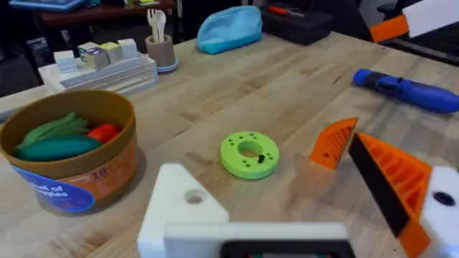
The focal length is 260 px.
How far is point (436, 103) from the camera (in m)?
0.519
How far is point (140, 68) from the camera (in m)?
0.531
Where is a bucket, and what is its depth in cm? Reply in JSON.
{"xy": [68, 153], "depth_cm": 26.3}
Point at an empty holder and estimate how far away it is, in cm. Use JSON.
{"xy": [107, 75], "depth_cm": 49.7}
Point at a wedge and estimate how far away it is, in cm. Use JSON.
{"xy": [335, 144], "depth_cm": 36.9}
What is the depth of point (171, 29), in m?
2.764
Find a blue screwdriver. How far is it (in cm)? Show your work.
Position in the image: (408, 92)
Opposite edges: (403, 101), (409, 79)
Size in pixels = √((409 - 403)² + (101 - 79)²) = 23 px
Real size ≈ 4.5 cm
Distance from the camera = focal length × real size / size in pixels = 260 × 4.5 / 23 = 50.9 cm
